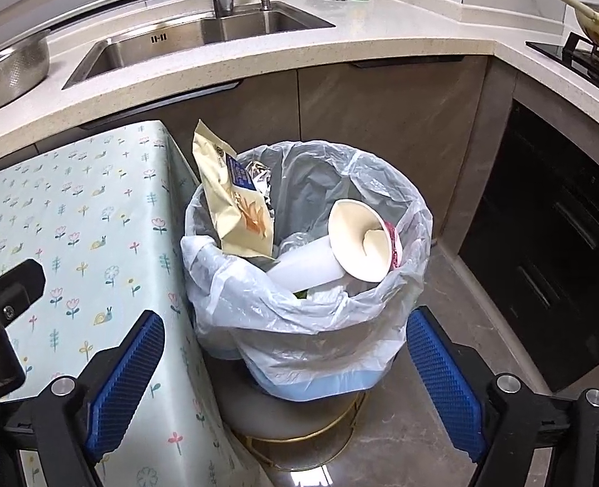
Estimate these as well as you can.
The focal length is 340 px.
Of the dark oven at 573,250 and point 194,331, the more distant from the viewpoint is the dark oven at 573,250.
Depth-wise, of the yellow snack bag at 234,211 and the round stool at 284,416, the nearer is the yellow snack bag.
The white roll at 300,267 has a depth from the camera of 0.343 m.
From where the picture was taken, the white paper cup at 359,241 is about 0.330 m away.
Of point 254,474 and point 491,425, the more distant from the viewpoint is point 254,474.
